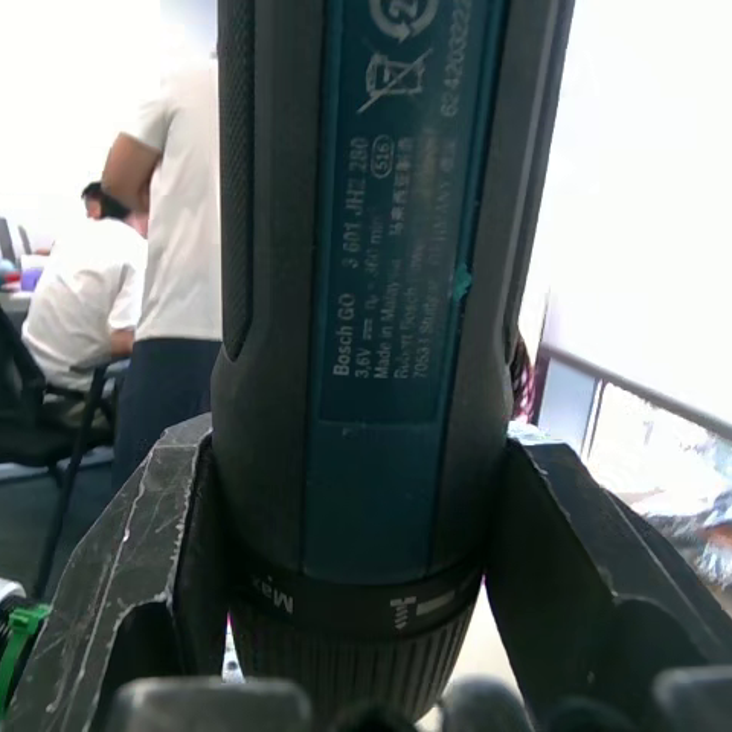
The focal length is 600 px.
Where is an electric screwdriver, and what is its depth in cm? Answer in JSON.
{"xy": [378, 214], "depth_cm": 5.8}
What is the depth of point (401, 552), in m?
0.071
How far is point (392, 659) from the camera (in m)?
0.078
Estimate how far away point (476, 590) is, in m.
0.083
